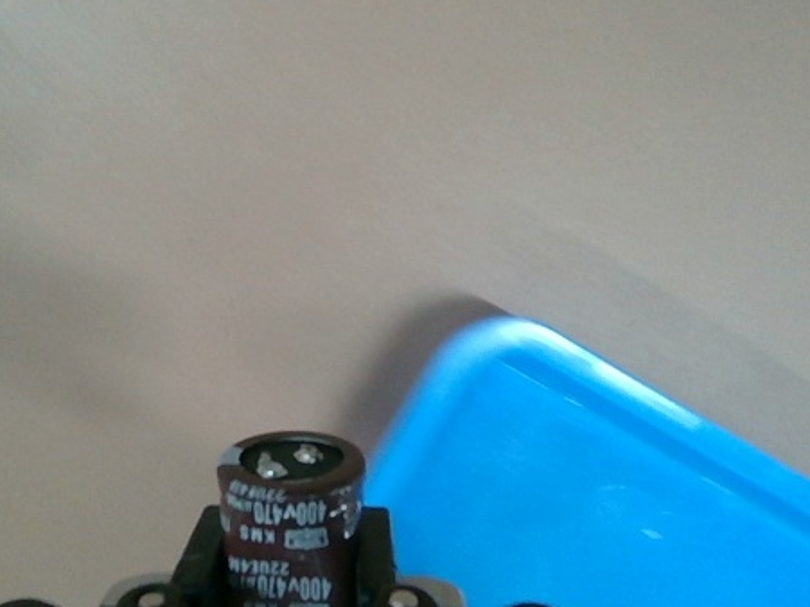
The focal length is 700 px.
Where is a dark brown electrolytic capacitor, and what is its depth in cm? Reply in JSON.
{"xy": [290, 564], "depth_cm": 13.0}
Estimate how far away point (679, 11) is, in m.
0.301
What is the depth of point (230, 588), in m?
0.135
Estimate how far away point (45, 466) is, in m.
0.302
